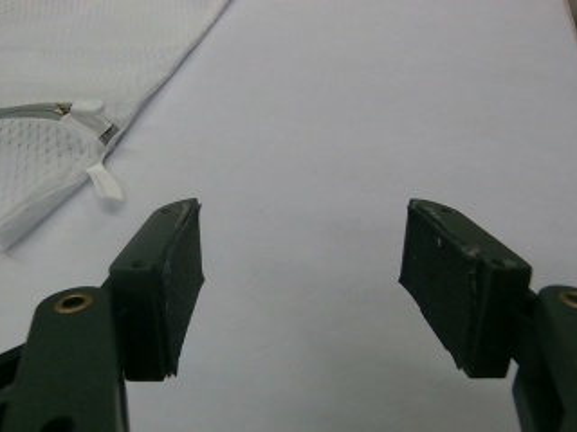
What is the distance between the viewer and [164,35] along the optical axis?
0.336 meters

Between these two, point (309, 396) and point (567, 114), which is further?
point (567, 114)

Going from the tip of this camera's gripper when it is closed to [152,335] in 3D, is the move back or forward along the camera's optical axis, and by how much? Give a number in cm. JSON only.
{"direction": "back", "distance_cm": 4.0}

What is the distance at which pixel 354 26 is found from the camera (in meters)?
0.314

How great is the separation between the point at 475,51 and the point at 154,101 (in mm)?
235

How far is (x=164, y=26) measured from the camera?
347 mm

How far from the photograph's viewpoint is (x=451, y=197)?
205 millimetres

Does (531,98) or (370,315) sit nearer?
(370,315)

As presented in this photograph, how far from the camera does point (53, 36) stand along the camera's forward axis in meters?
0.345

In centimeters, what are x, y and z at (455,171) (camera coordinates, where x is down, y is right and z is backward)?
(-2.4, 9.1, -21.5)

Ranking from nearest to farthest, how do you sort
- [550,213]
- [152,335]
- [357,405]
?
[152,335] → [357,405] → [550,213]

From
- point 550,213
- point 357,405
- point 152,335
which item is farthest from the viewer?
point 550,213

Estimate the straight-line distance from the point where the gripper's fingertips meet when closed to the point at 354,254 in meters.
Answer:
0.077

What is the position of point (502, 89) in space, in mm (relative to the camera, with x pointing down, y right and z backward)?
(-83, 140, -258)

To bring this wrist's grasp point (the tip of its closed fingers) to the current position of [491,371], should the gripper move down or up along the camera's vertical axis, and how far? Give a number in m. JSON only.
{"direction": "down", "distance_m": 0.023}

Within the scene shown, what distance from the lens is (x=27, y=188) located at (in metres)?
0.219

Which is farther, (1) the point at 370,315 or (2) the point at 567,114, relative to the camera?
(2) the point at 567,114

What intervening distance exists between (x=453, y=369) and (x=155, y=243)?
0.128 meters

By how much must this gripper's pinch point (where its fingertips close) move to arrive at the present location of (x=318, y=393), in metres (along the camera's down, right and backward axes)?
(0.060, 0.005, -0.037)

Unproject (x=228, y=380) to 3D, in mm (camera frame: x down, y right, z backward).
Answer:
(65, -24, -154)

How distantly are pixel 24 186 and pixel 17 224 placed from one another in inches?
1.22

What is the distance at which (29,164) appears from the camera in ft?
0.763

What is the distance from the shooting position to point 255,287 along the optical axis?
0.584ft

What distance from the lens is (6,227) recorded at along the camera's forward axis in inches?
7.79

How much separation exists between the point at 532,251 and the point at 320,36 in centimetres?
21.7

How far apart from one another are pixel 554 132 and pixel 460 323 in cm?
20.7

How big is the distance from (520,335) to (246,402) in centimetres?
10.7
